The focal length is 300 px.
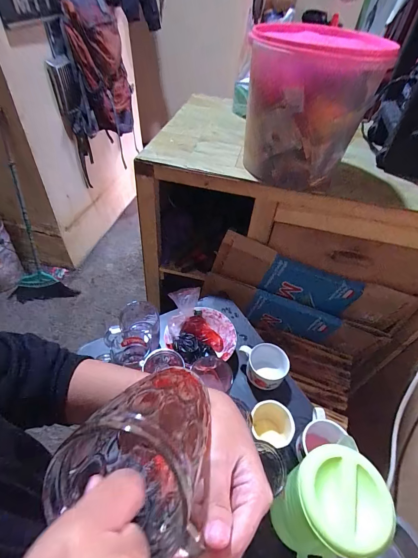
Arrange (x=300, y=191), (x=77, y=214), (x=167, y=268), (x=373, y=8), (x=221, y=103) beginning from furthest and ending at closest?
(x=77, y=214)
(x=373, y=8)
(x=221, y=103)
(x=167, y=268)
(x=300, y=191)

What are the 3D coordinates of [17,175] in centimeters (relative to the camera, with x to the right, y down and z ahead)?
(-102.3, -55.4, 158.5)

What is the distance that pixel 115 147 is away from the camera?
181.7 centimetres

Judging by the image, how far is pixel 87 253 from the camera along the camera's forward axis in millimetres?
1823

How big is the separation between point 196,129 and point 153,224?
301mm

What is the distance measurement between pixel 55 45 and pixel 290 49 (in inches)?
71.56

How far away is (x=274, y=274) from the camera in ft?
2.558

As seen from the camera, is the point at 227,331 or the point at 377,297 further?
the point at 377,297

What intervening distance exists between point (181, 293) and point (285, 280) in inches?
11.74

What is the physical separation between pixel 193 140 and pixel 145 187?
0.182 metres

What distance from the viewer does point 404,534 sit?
46.1 centimetres

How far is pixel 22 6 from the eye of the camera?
4.780ft

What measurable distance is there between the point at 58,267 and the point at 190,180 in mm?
1417

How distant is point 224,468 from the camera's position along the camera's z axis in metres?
0.211

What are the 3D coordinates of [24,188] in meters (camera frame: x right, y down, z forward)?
(-1.002, -0.493, 1.615)

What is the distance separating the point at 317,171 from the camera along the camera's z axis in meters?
0.618

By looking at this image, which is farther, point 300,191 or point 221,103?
point 221,103

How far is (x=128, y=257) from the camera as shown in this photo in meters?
1.900

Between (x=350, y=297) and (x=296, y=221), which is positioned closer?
(x=296, y=221)

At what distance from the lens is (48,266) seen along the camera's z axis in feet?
5.947

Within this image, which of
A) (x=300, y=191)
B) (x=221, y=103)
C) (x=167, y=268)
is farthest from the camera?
(x=221, y=103)

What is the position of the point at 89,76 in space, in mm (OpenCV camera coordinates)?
(-673, -1136, 1669)

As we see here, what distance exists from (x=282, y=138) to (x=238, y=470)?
556mm
